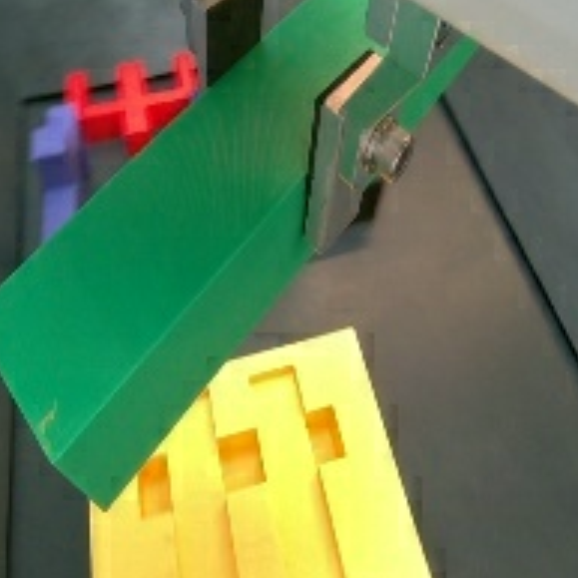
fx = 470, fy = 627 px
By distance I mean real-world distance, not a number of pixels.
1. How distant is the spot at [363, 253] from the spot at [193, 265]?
approx. 411 mm
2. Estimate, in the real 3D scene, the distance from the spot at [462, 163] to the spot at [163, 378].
approx. 543 mm
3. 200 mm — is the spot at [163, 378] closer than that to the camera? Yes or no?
yes
